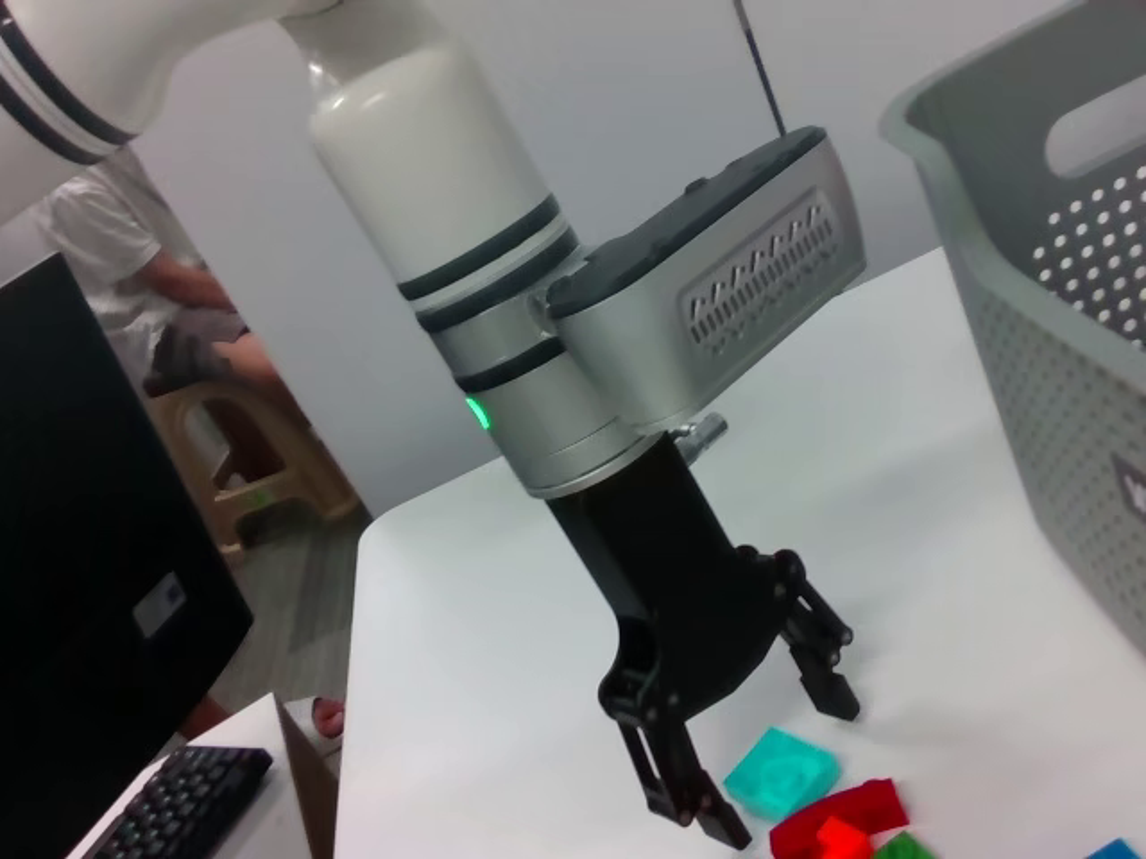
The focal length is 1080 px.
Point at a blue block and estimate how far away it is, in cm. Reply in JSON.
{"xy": [785, 773], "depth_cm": 40.5}
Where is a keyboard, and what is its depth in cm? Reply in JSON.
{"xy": [201, 791], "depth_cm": 88.1}
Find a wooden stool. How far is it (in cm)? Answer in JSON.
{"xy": [308, 475], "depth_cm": 256.8}
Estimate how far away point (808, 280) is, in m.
0.325
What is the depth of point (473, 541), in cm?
66.9
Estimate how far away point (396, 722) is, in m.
0.550
